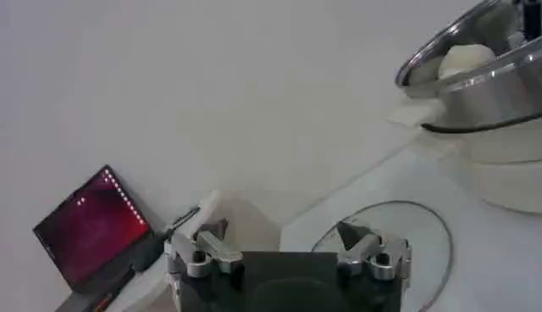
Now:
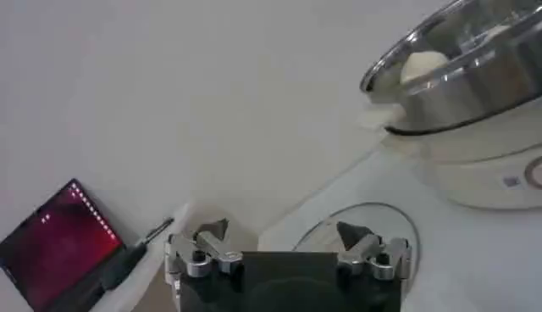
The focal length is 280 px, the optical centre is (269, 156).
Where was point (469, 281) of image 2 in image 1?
[508, 288]
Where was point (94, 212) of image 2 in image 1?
[124, 197]
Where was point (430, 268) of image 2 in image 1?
[463, 271]
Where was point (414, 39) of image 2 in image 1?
[456, 31]
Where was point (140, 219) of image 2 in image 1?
[168, 206]
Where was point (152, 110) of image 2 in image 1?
[181, 101]
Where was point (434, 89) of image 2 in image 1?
[478, 86]
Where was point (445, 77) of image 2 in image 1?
[492, 73]
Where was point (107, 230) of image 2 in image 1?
[137, 215]
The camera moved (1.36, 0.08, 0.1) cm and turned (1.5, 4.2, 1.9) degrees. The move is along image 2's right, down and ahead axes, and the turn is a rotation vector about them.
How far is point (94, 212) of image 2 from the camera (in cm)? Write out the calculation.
In image 1: (124, 197)
Lens distortion: small
With the camera's turn undone = (124, 197) rotated by (-1.5, -4.2, -1.9) degrees = (98, 212)
Disparity in x = 98 − 94 = 4 px, too small to triangulate
Estimated depth ≈ 76.9 cm
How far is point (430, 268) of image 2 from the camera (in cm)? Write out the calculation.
In image 1: (463, 271)
Lens distortion: small
With the camera's turn undone = (463, 271) rotated by (-1.5, -4.2, -1.9) degrees = (439, 268)
Disparity in x = 439 − 430 = 9 px, too small to triangulate
Estimated depth ≈ 37.4 cm
